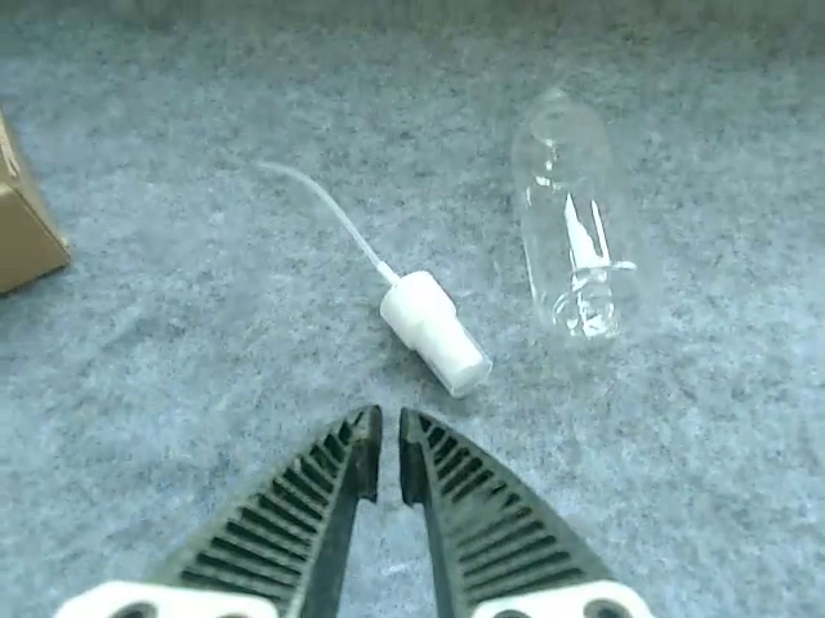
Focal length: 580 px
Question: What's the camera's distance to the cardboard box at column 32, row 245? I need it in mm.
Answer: Approximately 221mm.

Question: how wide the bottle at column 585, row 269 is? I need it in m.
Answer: I'd estimate 0.049m.

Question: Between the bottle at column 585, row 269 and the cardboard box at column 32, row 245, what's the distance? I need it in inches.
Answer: It's about 8.4in.

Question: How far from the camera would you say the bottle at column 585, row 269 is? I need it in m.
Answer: Somewhere near 0.229m.

